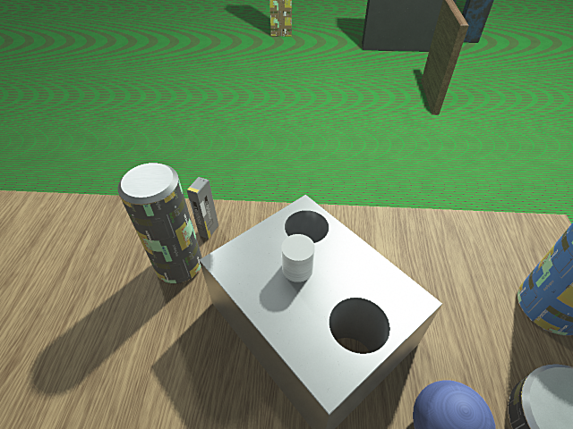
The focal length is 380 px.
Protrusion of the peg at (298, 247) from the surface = 3.2 cm
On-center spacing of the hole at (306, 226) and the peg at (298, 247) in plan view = 5.0 cm
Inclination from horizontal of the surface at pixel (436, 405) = 39°
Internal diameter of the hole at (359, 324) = 4.8 cm
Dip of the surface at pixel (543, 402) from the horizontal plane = 0°
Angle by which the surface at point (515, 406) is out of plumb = 0°
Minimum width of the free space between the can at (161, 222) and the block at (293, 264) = 3.8 cm
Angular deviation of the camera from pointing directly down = 42°
